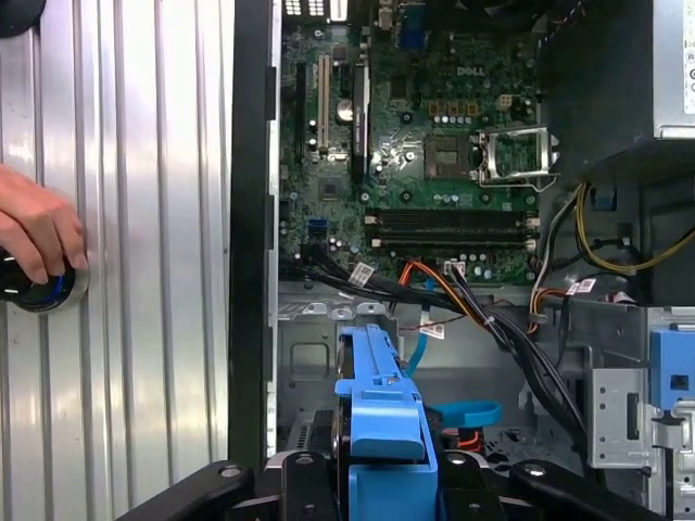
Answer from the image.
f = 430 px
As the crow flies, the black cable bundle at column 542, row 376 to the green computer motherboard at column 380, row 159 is 231 mm.
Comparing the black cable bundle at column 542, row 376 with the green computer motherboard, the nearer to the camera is the black cable bundle.
